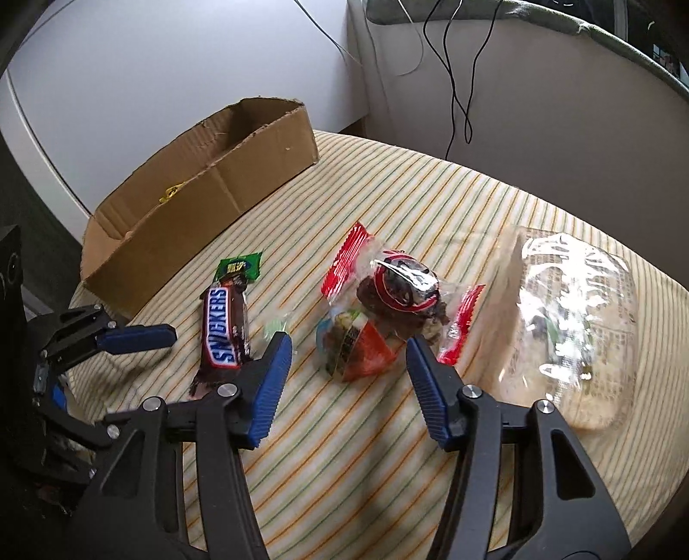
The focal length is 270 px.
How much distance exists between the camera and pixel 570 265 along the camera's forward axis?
10.2cm

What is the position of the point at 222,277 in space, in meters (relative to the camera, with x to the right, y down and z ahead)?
(-0.091, 0.004, 0.181)

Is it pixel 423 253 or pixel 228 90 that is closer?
pixel 423 253

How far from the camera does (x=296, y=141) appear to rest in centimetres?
21.8

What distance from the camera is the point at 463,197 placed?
0.618 ft

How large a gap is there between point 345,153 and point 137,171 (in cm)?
26.4

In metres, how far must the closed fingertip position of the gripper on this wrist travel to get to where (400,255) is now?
0.05

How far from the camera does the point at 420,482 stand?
0.09 meters

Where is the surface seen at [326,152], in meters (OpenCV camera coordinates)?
(-0.021, -0.126, 0.259)

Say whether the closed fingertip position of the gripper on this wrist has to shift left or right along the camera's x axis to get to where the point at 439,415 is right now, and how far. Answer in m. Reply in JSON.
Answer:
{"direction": "right", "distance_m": 0.027}

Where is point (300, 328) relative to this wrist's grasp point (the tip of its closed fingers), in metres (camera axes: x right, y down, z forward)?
(-0.028, -0.003, 0.024)

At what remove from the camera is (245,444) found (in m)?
0.06

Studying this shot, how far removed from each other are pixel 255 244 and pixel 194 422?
15.7 cm

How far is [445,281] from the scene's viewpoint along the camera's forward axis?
5.94 inches

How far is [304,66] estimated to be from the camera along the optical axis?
15.50 inches

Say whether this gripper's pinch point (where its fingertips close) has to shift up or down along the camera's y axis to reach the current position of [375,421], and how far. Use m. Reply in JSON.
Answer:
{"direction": "down", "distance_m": 0.038}

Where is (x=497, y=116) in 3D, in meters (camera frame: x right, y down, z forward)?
(0.283, -0.291, 0.375)

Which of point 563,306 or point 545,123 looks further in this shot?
point 545,123

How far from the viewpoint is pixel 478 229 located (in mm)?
169

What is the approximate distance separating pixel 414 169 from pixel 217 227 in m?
0.18

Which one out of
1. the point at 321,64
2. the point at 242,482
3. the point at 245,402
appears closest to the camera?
the point at 242,482

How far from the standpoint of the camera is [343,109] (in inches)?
20.79

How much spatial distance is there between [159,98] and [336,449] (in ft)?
1.46

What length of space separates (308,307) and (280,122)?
6.08 inches

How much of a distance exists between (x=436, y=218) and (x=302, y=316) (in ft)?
0.38

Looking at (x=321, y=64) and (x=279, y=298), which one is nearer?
(x=279, y=298)

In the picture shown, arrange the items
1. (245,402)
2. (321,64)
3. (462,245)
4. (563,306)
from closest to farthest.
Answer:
(245,402) → (563,306) → (462,245) → (321,64)
